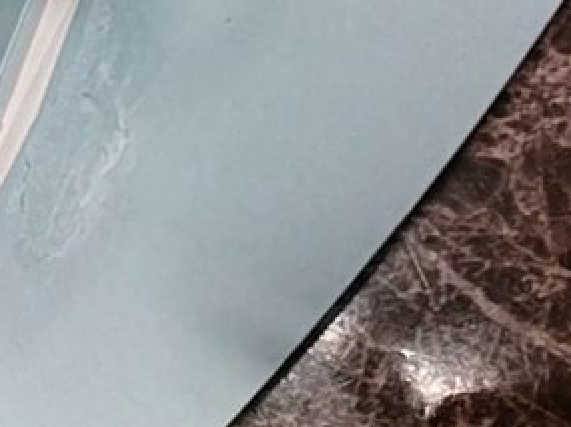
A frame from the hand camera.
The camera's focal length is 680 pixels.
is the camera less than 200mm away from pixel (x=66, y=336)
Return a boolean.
true

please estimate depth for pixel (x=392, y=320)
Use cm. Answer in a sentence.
Pixel (x=392, y=320) appears at a camera distance of 10.8cm.

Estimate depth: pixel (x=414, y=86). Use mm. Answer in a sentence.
The z-distance from the camera to pixel (x=414, y=86) is 100mm.

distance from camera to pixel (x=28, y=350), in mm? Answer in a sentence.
The depth of pixel (x=28, y=350) is 170mm.

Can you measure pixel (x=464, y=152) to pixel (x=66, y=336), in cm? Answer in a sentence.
The real-world distance between pixel (x=464, y=152) and pixel (x=66, y=336) is approximately 10.7cm.

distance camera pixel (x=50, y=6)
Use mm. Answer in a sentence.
Pixel (x=50, y=6) lies at roughly 151mm from the camera.

